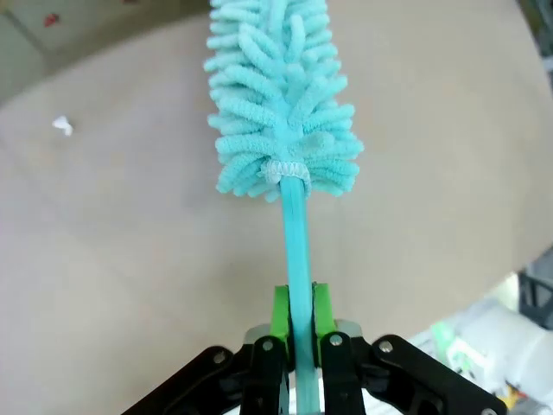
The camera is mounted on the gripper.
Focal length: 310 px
Report the depth value at the duster at pixel (276, 95).
Answer: 122 millimeters
Report the depth value at pixel (486, 256).
Answer: 349 millimeters
Report the depth value at pixel (111, 131).
Answer: 270 millimeters
Report the depth value at pixel (386, 379).
Answer: 90 millimeters
